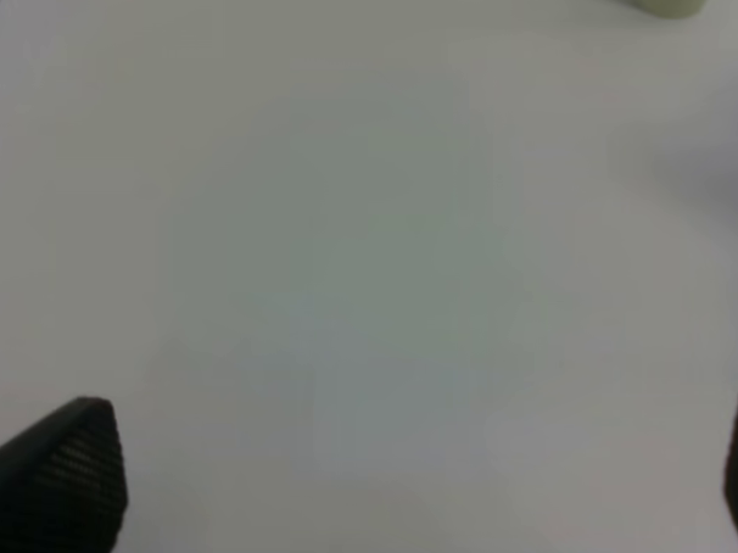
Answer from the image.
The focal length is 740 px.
### Tell me the distance from the viewpoint to the surface at <354, 395>. Give it in cm. Round it. Leave out the unit.
29

### Tell me the distance from the viewpoint to the surface at <504, 109>. Give it in cm. Round it. Leave out the unit.
39

### Tell me the distance from the viewpoint to the surface at <342, 224>. Give it in cm. Round it. Leave out the unit.
34

### Tell me the distance from the viewpoint to the surface at <570, 434>. Give it in cm. Round it. Leave out the unit.
28

